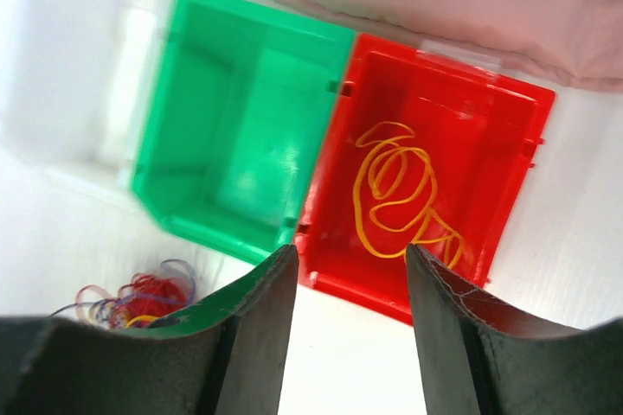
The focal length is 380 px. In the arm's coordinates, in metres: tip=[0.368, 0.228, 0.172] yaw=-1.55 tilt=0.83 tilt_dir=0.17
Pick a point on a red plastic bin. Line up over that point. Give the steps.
Red plastic bin: at (451, 118)
Spot straight below the gripper: (384, 216)
Error right in the picture ≈ 0.051 m
Error up in the picture ≈ 0.075 m
Picture right, in the arm's axes = (cos(yaw), sin(yaw)) = (cos(-1.55), sin(-1.55)) = (0.021, -1.000)
Picture up, in the arm's axes = (-sin(yaw), cos(yaw)) = (1.000, 0.021)
Move = error right × picture right + error up × picture up = 0.051 × (0.021, -1.000) + 0.075 × (1.000, 0.021) = (0.076, -0.049) m
Target = tip + move = (0.368, 0.228) + (0.076, -0.049) = (0.444, 0.179) m
Distance to move = √(0.076² + (-0.049)²) = 0.090 m
Lined up before moving (within 0.02 m)? 0.090 ≥ 0.02, so no
